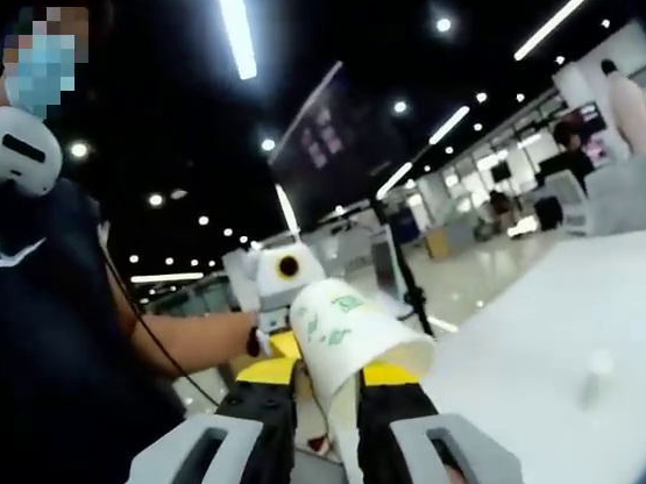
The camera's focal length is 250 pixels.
Prompt: distance camera the spot at (x=494, y=311)
Don't use digits.
Response: sixty-three centimetres

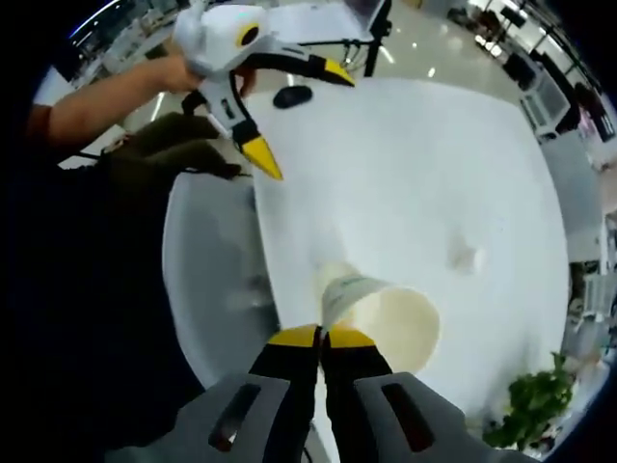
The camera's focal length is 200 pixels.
Prompt: distance camera the spot at (x=421, y=130)
Don't use digits.
Response: forty-two centimetres

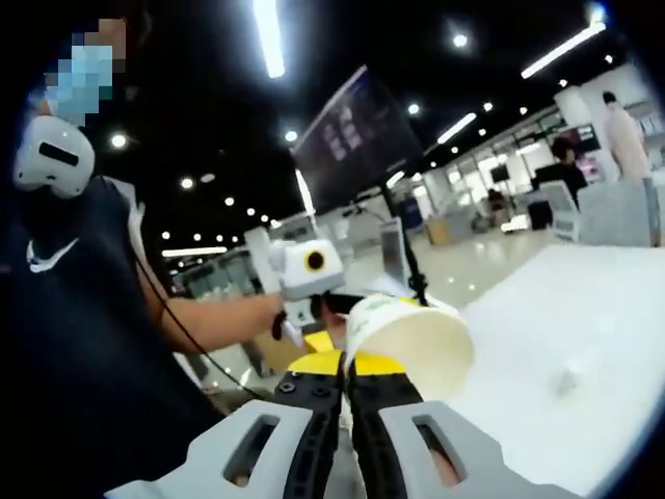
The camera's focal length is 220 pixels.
Prompt: distance camera the spot at (x=466, y=269)
Don't use digits.
Response: three hundred twenty-six centimetres

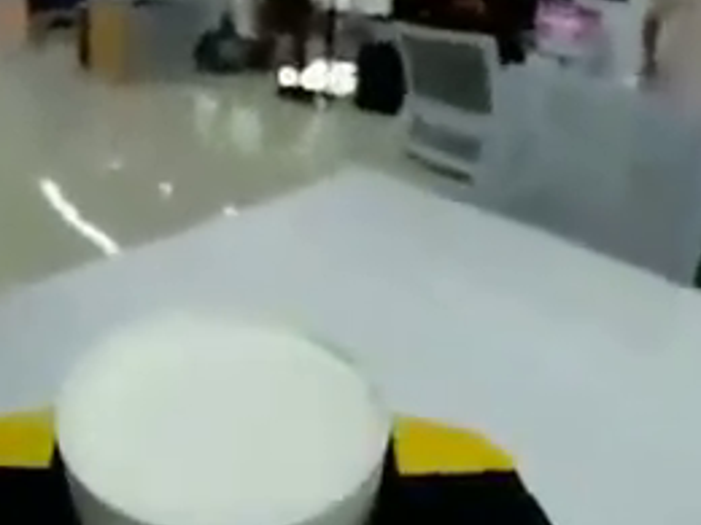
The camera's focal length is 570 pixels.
Prompt: distance camera the spot at (x=76, y=157)
Don't use digits.
Response: three hundred twenty-four centimetres

